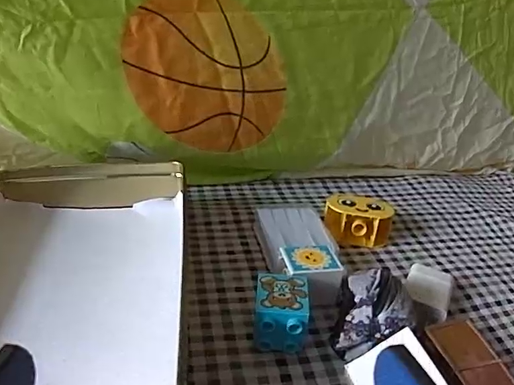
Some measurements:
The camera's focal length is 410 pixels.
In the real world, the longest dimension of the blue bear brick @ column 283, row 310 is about 4.6 centimeters.
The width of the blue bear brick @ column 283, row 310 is 3.0 centimeters.
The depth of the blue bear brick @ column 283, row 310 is 22.5 centimeters.
